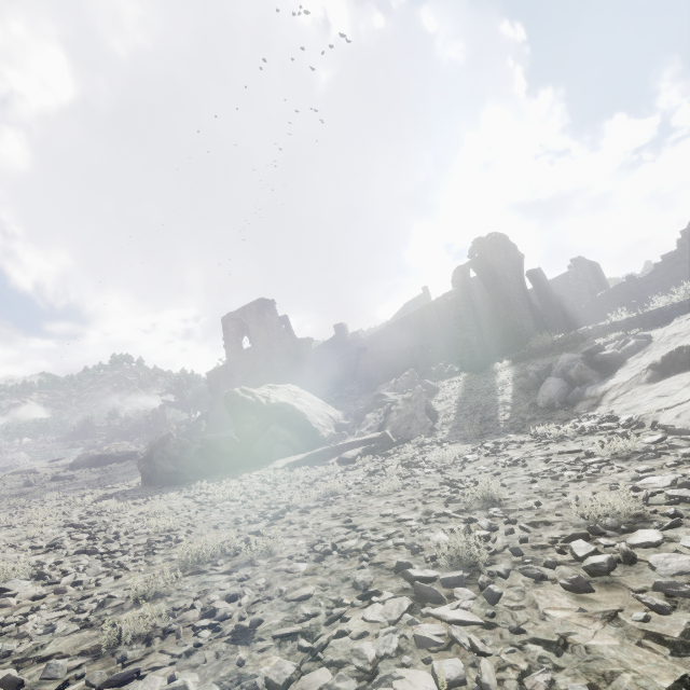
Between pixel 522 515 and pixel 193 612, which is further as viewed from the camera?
pixel 522 515

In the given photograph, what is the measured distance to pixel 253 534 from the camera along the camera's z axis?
12.4ft

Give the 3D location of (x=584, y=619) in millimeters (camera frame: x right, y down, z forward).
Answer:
(948, 1084, 1363)

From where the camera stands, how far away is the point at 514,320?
1894 cm

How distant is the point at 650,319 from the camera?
10523 mm

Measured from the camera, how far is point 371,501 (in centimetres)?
417

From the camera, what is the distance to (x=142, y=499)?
9727mm

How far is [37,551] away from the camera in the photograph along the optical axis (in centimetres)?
484

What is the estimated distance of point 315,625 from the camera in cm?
169

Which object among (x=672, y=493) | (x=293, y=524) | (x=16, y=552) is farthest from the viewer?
(x=16, y=552)

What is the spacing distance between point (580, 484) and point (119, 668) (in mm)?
3391

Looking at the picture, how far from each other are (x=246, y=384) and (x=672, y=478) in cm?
3267

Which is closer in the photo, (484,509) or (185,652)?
(185,652)

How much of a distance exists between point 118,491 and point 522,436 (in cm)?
1381

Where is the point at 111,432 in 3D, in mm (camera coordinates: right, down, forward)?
(-42919, 16157, 63438)

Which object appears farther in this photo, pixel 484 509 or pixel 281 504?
pixel 281 504

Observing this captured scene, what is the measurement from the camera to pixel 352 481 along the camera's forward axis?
6.08 meters

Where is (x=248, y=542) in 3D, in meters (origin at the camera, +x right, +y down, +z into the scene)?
(-0.93, 1.92, 3.34)

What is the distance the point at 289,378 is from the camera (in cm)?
3281

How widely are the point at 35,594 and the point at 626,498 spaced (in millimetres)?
4624

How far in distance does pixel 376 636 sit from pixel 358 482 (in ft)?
14.4

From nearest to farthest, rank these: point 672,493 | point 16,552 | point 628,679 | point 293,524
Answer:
point 628,679
point 672,493
point 293,524
point 16,552

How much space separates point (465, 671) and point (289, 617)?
0.97m
